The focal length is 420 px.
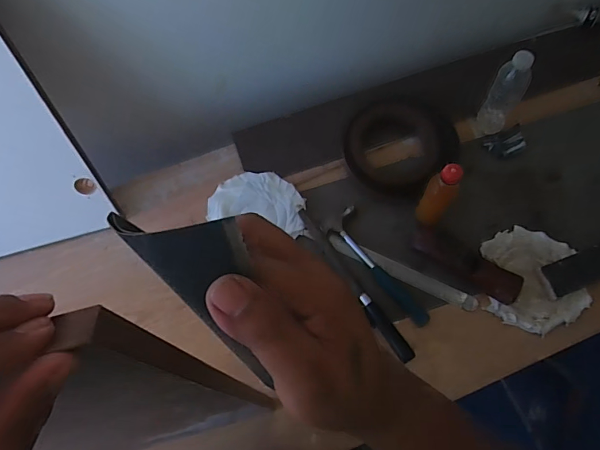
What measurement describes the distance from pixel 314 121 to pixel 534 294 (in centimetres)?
52.4

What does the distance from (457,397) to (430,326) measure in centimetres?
11.5

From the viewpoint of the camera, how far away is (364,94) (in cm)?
91.5

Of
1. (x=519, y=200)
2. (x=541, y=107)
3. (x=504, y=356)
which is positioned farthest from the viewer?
(x=541, y=107)

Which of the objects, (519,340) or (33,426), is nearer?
(33,426)

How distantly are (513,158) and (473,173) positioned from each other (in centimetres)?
9.7

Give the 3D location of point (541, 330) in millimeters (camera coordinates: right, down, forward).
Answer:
(394, 172, 661)

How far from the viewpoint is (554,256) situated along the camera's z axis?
2.297 ft

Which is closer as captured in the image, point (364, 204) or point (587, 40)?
point (364, 204)

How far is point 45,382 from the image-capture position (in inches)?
7.14

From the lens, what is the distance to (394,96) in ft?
2.895

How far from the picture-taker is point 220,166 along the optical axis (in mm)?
842

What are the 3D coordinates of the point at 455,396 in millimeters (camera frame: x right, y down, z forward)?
(243, 267, 638)

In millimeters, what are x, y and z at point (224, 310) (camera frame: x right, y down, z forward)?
(-33, 37, 184)

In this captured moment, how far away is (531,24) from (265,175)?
27.18 inches

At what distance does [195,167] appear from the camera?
847 millimetres

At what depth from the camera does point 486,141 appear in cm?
81.6

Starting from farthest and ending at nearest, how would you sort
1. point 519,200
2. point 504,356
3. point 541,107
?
1. point 541,107
2. point 519,200
3. point 504,356

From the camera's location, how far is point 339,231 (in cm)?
76.1

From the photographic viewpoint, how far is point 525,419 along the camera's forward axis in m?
1.142

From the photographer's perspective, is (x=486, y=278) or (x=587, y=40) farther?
(x=587, y=40)

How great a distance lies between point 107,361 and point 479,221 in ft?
2.258

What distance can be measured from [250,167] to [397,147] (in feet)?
0.969
